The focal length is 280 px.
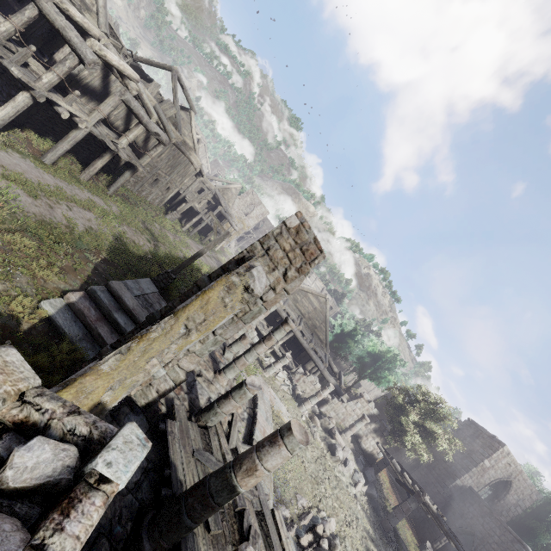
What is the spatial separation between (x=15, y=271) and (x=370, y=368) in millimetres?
35116

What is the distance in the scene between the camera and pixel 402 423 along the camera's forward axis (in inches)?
841

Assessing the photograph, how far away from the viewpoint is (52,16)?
10.1m

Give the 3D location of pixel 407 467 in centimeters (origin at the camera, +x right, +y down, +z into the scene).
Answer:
(1362, 1974, 2839)

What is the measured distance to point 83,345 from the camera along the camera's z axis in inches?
303

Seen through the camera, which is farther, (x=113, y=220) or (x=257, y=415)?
(x=113, y=220)

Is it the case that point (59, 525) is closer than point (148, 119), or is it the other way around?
point (59, 525)

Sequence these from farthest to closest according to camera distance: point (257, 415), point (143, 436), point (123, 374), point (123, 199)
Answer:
point (123, 199), point (257, 415), point (123, 374), point (143, 436)

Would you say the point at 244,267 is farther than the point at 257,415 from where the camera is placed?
No

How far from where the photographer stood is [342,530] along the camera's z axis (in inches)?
503

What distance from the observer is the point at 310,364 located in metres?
26.0

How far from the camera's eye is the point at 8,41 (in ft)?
34.4

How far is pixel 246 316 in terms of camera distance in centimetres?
695

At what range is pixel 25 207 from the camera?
8.70 m

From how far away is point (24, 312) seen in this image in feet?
22.5

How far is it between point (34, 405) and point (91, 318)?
717 cm

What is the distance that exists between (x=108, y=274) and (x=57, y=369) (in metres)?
5.49

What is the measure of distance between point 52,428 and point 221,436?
710cm

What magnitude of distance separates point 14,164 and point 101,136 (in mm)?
4232

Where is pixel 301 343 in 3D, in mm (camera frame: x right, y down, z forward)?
(2270, 5842, 23812)

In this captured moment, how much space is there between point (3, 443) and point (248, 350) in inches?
395

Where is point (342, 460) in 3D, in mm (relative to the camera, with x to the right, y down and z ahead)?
(4144, 11469, 17109)

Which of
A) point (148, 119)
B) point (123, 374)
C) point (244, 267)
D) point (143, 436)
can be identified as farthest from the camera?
point (148, 119)
